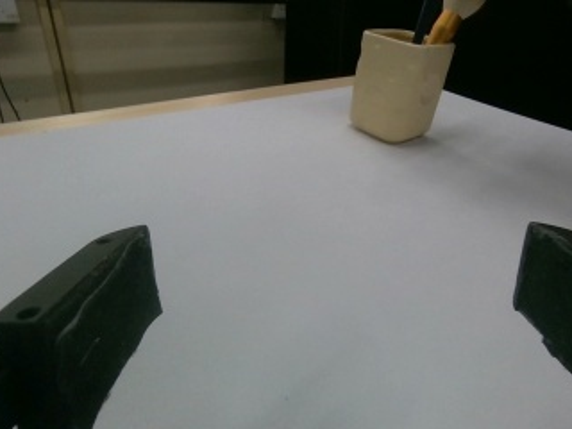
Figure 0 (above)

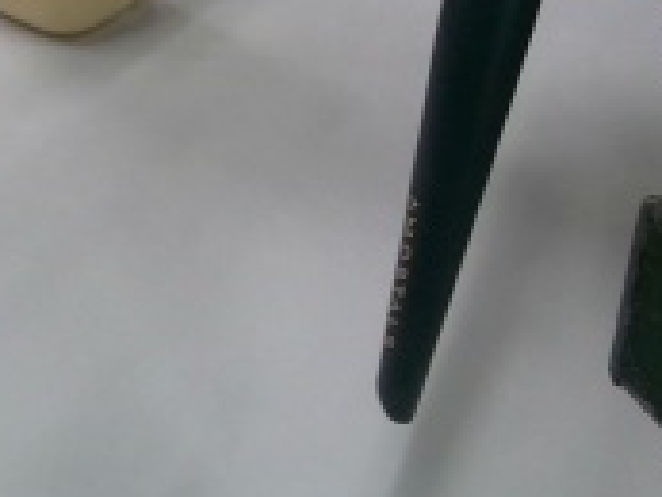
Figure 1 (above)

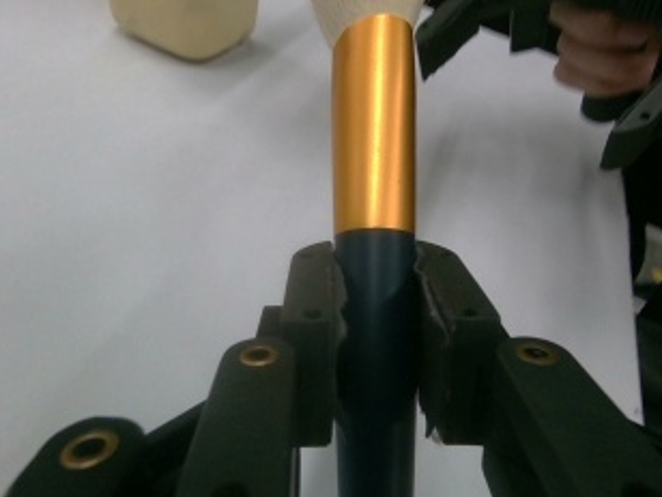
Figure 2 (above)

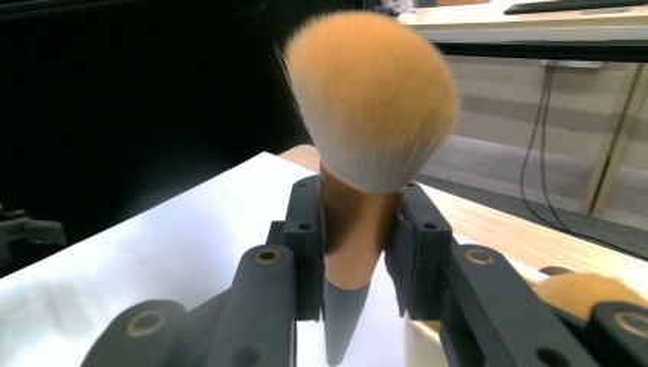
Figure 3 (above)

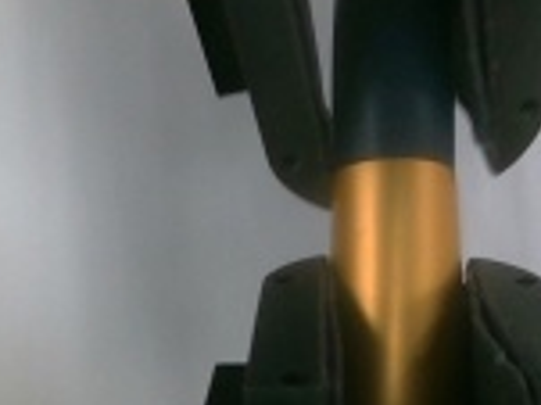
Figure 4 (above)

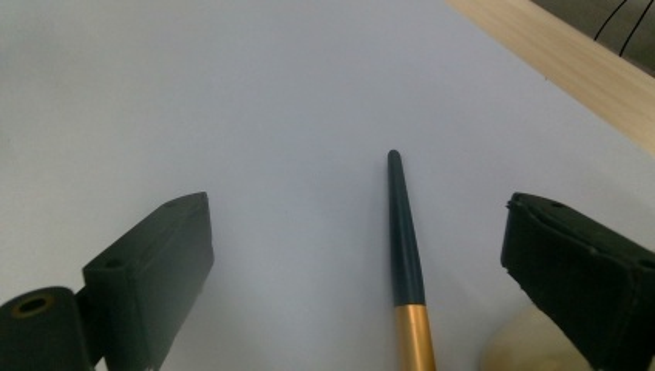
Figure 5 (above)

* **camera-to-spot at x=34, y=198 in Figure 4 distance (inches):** 6.9
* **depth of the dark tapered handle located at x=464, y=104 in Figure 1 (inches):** 6.2
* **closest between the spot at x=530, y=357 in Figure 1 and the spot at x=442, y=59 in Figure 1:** spot at x=442, y=59 in Figure 1
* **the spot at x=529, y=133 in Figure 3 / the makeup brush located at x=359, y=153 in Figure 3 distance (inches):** 59.2
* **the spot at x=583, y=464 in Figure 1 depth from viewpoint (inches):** 9.8
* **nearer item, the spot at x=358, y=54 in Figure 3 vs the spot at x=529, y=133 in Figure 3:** spot at x=358, y=54 in Figure 3
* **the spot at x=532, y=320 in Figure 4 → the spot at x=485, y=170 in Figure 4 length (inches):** 3.1
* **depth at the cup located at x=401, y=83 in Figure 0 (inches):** 15.8
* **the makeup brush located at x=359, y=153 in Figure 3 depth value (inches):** 2.8
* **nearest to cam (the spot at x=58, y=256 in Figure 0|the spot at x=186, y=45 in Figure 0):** spot at x=58, y=256 in Figure 0
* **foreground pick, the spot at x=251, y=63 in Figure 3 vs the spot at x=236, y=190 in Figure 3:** spot at x=236, y=190 in Figure 3
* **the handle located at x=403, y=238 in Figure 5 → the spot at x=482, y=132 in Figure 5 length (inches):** 4.2
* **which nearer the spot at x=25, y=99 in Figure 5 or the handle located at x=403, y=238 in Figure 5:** handle located at x=403, y=238 in Figure 5
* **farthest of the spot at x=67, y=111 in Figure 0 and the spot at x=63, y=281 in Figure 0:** spot at x=67, y=111 in Figure 0
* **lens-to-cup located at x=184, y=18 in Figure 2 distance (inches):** 11.5
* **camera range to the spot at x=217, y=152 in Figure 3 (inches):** 56.2
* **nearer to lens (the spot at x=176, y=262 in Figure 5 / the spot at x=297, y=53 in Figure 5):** spot at x=176, y=262 in Figure 5
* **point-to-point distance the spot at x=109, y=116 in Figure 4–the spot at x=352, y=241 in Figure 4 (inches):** 4.1
